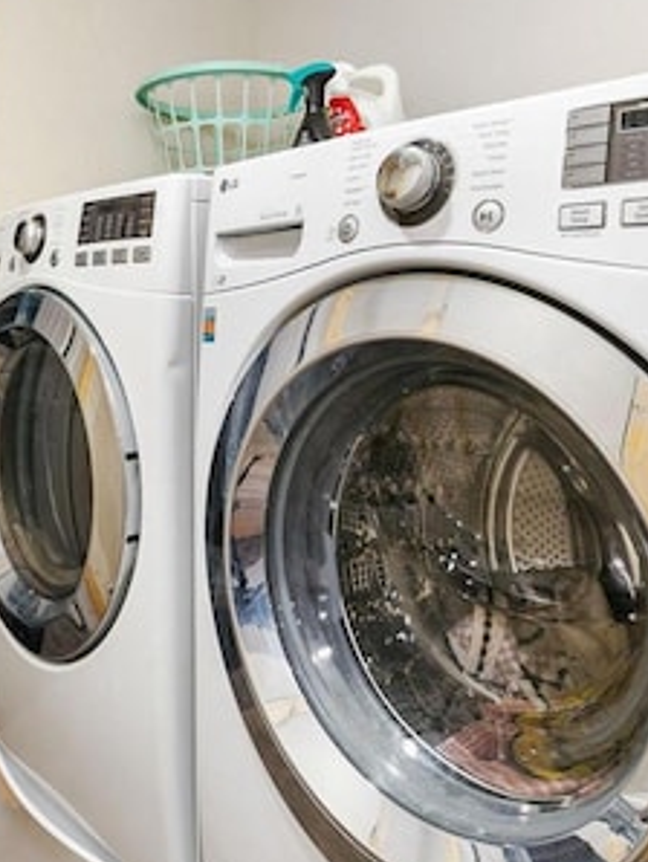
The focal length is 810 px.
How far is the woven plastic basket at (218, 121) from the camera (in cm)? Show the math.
Endpoints: (151, 134), (304, 89)
Actual size ≈ 33.2 cm
Size in pixels = √((304 − 151)² + (134 − 89)²) = 159 px
Distance from the camera = focal length × actual size ÷ size in pixels = 810 × 33.2 ÷ 159 = 169.1 cm
